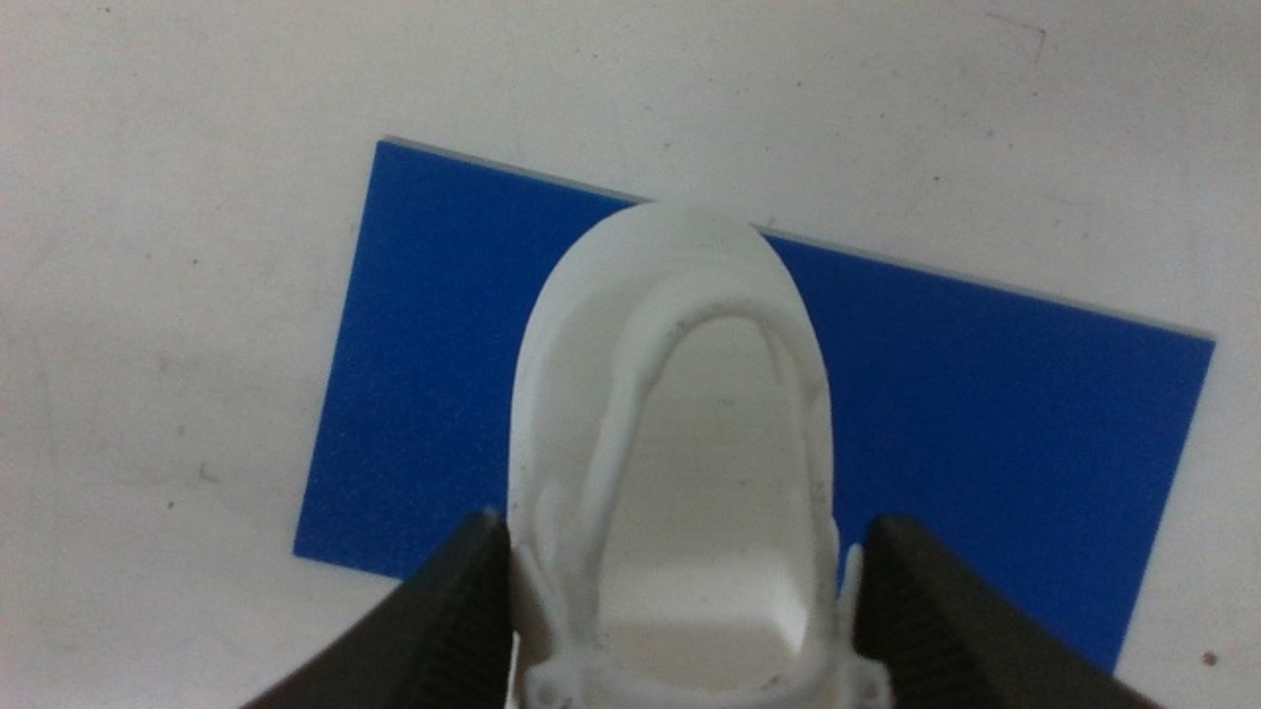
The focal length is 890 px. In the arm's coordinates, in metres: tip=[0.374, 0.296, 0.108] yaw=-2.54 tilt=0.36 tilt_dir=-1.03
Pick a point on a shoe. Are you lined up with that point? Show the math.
Shoe: at (680, 453)
Spot straight below the gripper: (663, 563)
Offset right in the image ≈ 0.004 m
Offset up in the image ≈ 0.016 m
Image right, in the arm's axes = (cos(yaw), sin(yaw)) = (cos(-2.54), sin(-2.54)) = (-0.824, -0.566)
Image up, in the arm's axes = (-sin(yaw), cos(yaw)) = (0.566, -0.824)
Move = offset right × image right + offset up × image up = 0.004 × (-0.824, -0.566) + 0.016 × (0.566, -0.824) = (0.006, -0.015) m
New position = tip + move = (0.374, 0.296) + (0.006, -0.015) = (0.380, 0.281) m
Distance to move = √(0.006² + (-0.015)²) = 0.016 m
Lined up (within 0.02 m)? 0.016 < 0.02, so yes
